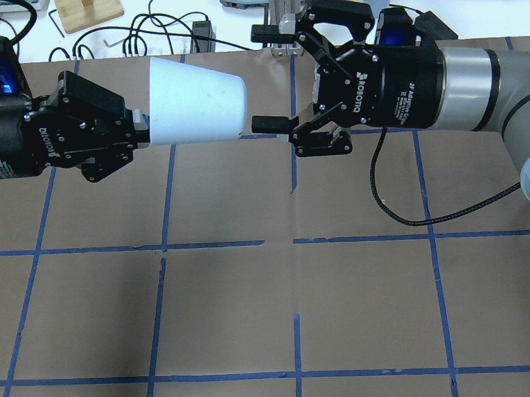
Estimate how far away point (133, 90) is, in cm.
40.8
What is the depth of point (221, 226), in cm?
90.5
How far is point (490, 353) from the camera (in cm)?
77.8
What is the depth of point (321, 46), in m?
0.421
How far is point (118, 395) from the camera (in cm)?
78.8
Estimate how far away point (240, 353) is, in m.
0.803
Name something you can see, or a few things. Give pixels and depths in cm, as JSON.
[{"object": "wooden stand", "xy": [74, 15], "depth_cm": 126.0}]
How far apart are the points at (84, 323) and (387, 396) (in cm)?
52.5
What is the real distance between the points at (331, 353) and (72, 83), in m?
0.560
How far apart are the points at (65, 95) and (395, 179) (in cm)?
65.7
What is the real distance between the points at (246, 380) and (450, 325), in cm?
34.8
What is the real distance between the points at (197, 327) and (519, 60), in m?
0.614
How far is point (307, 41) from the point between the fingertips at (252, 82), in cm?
6.9
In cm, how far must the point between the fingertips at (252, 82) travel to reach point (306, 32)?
7.3
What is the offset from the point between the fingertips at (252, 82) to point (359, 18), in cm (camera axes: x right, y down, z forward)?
9.3, -3.4, -5.5
